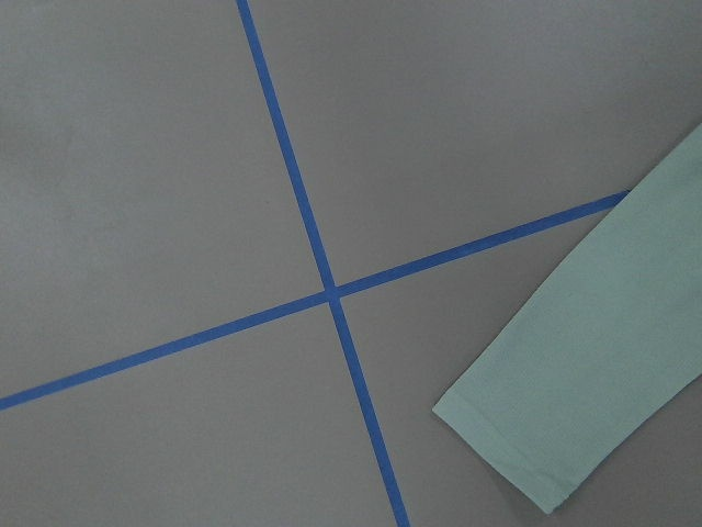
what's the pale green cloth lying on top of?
grey surface and part of a blue line
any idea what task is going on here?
unclear, maybe handling or folding fabric
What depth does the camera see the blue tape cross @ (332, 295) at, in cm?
44.0 centimetres
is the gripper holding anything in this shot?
no gripper visible, can't tell
